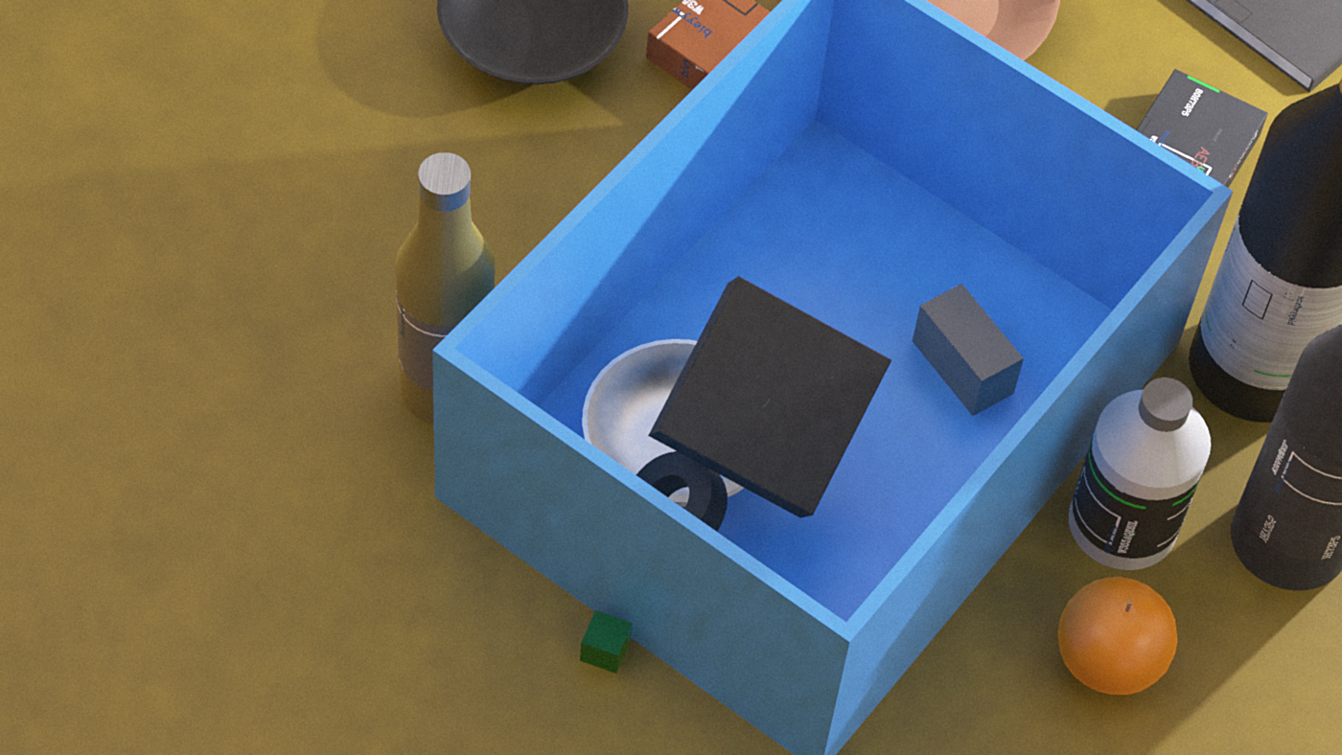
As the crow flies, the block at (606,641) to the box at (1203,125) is 57 cm.
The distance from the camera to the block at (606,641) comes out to 188 cm.
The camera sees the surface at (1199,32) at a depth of 219 cm.
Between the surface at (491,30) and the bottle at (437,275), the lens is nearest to the bottle at (437,275).
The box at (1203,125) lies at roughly 211 cm from the camera.
